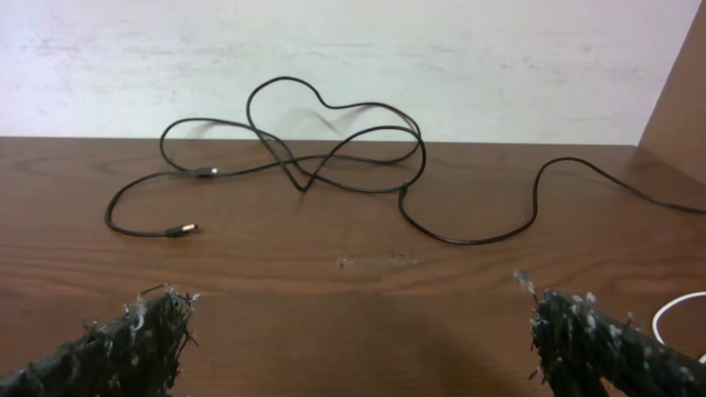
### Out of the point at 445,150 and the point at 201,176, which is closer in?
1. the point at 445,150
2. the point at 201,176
2

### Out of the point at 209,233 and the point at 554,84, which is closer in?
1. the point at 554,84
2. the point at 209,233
2

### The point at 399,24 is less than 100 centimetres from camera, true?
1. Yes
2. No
1

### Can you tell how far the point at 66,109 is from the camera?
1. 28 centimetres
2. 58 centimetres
2

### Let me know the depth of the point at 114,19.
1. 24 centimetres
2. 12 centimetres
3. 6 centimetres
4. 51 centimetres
4

